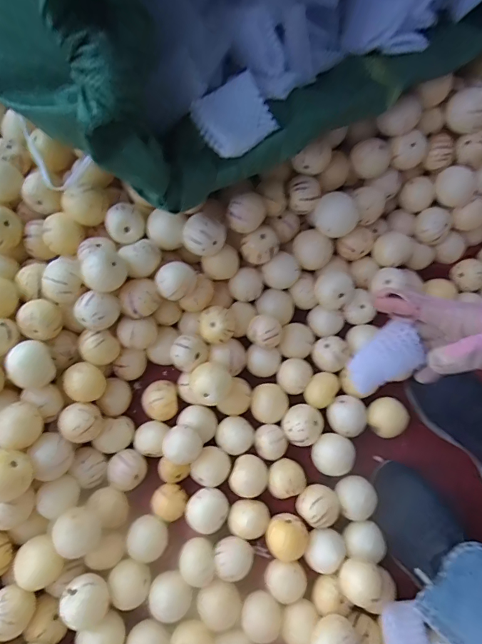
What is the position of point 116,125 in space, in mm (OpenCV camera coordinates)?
(-104, -165, 340)

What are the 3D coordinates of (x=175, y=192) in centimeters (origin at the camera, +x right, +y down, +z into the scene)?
(-6.7, -13.3, 41.8)

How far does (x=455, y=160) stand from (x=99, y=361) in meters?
0.541

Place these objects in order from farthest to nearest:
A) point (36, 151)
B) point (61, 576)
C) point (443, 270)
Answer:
point (443, 270) → point (36, 151) → point (61, 576)

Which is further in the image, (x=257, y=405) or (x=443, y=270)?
(x=443, y=270)

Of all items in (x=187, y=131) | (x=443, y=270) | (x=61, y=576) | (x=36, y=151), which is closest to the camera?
(x=187, y=131)

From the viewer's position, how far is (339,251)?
563mm

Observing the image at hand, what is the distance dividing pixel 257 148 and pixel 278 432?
334mm

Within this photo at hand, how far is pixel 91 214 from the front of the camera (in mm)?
498

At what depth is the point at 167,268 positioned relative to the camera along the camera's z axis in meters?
0.486

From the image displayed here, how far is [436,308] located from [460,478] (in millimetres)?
323

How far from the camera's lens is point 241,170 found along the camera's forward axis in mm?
434

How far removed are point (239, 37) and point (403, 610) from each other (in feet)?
2.057

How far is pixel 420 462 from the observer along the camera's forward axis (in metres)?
0.554

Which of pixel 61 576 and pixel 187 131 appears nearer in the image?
pixel 187 131

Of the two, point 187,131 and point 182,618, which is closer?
point 187,131

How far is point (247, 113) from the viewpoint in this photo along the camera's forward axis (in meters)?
0.400

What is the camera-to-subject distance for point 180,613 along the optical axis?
463 millimetres

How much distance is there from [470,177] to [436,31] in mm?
194

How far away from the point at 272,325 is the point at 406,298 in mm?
194

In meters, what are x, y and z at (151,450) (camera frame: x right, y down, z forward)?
(-0.113, 0.161, 0.512)

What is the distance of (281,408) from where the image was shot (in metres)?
0.535

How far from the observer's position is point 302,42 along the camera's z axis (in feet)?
1.453
